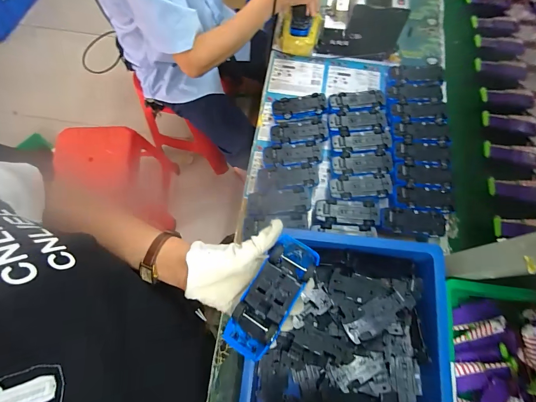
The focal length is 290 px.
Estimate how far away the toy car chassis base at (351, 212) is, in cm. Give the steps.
Opposite edges: (314, 211), (379, 214)
True size: about 13.2 cm
Size in pixels = sqrt((379 - 314)^2 + (214 - 211)^2) = 65 px
Distance = focal length * true size / size in pixels = 290 * 13.2 / 65 = 58.9 cm
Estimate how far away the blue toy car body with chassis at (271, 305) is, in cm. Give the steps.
Opposite edges: (302, 242), (239, 354)
True size: about 14.2 cm
Size in pixels = sqrt((302 - 239)^2 + (354 - 242)^2) = 129 px
Distance = focal length * true size / size in pixels = 290 * 14.2 / 129 = 31.9 cm
